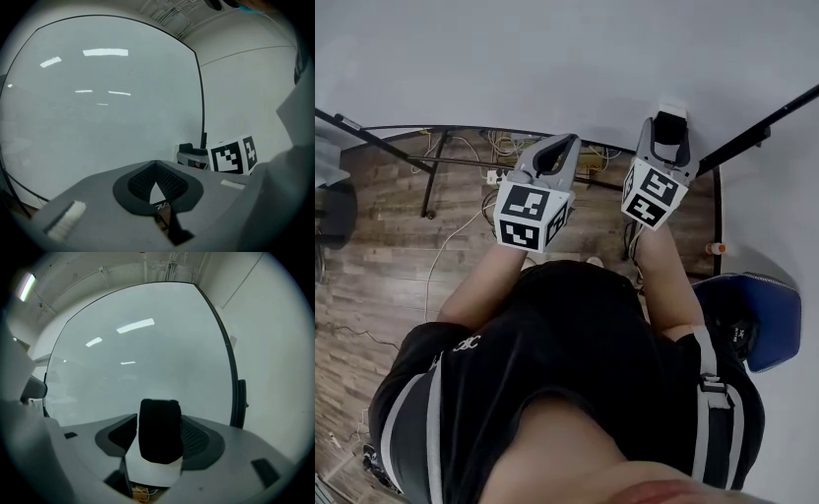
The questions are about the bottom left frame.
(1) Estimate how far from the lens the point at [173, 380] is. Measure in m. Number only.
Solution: 0.133
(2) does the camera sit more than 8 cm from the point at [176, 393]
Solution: yes
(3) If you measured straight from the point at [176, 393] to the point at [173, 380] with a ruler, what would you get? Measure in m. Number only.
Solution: 0.024
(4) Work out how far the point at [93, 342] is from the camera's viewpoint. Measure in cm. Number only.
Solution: 18.0
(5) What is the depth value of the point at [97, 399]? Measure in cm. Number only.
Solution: 14.2
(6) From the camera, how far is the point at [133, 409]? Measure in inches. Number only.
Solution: 5.1
